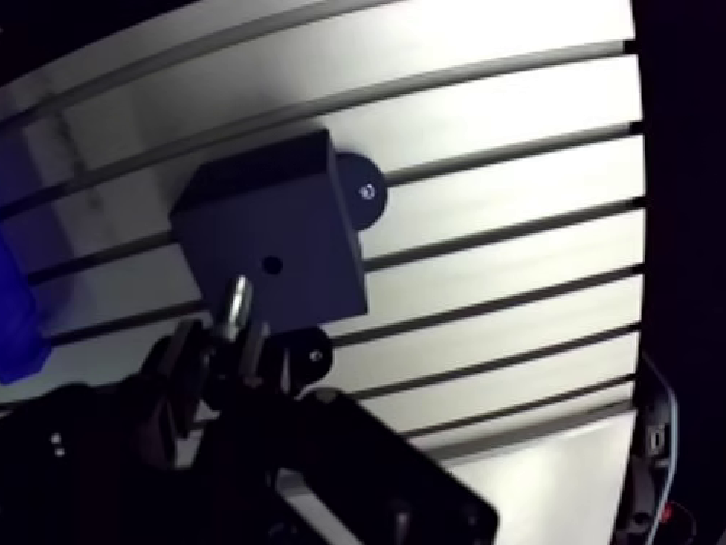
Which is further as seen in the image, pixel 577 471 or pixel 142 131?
pixel 577 471

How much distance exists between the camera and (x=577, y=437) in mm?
411

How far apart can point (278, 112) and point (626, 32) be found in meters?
0.204

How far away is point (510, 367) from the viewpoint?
0.383 metres

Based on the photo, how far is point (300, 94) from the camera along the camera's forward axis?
0.281 metres

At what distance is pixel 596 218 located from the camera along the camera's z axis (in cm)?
33.0

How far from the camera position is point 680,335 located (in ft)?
5.234

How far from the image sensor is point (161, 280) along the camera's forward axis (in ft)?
1.083

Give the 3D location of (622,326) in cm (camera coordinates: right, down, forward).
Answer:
(19.3, 3.9, 38.0)

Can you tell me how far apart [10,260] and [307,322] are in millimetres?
207

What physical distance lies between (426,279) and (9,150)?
10.63 inches

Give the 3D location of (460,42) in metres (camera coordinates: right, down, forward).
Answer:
(0.052, -0.121, 0.272)

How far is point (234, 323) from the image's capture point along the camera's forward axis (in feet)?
0.588

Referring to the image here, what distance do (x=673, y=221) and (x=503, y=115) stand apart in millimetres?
1352

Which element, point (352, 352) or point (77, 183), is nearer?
point (77, 183)

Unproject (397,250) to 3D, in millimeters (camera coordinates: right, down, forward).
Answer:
(21, -13, 335)

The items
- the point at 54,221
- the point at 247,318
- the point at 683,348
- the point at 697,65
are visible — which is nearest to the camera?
the point at 247,318

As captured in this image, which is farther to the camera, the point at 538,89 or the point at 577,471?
the point at 577,471

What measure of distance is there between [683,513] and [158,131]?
2.752 metres

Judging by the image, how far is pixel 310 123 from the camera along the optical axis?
289 millimetres

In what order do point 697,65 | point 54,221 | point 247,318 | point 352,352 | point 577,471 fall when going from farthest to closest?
point 697,65
point 577,471
point 352,352
point 54,221
point 247,318

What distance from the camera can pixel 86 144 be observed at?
0.283 metres

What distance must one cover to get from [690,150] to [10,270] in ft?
4.969
